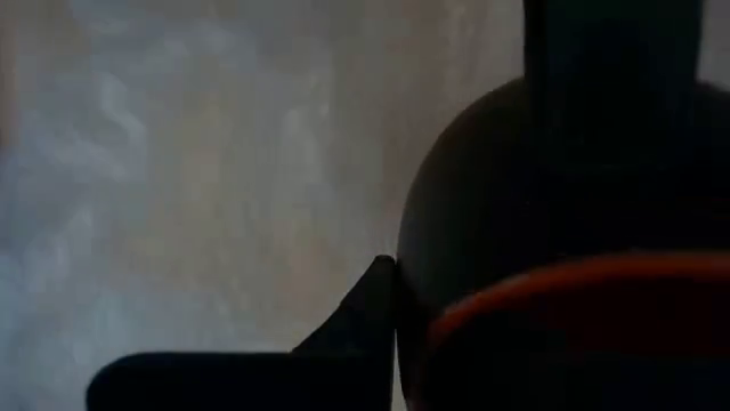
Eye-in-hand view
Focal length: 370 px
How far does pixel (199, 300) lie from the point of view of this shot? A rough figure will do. 0.26 m
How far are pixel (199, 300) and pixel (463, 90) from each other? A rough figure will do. 0.22 m
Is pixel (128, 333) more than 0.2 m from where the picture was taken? yes
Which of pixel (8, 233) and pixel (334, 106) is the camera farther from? pixel (8, 233)
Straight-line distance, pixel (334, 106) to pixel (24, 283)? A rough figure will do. 0.33 m
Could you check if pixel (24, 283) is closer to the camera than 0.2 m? no
